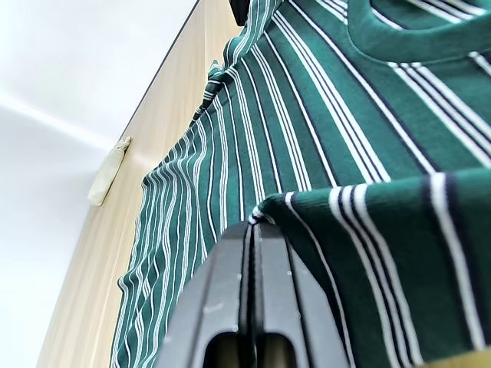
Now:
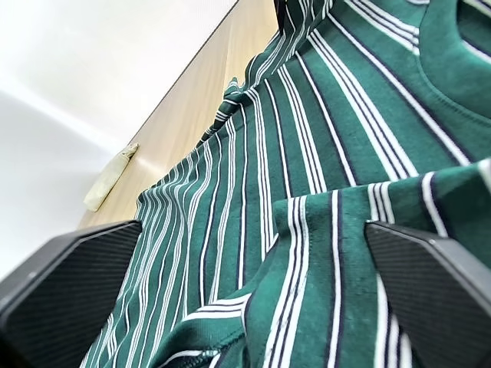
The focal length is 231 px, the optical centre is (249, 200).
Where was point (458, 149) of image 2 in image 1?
[370, 88]
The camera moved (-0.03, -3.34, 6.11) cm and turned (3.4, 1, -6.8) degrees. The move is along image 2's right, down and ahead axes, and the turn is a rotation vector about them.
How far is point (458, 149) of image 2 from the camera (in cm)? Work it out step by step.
Same point in image 1: (370, 88)
Lens distortion: small
With the camera's turn undone = (370, 88) rotated by (-3.4, -1, 6.8) degrees = (373, 120)
Disparity in x = 373 - 458 = -85 px
Pixels from centre = 373 - 249 = 124 px
Depth = (focal length * move right - pixels from centre * move ahead) / disparity = (231 * (-0.03) - 124 * 6.11) / (-85) = (-6.93 - 757.64) / (-85) = -764.57 / (-85) = 9.0 cm
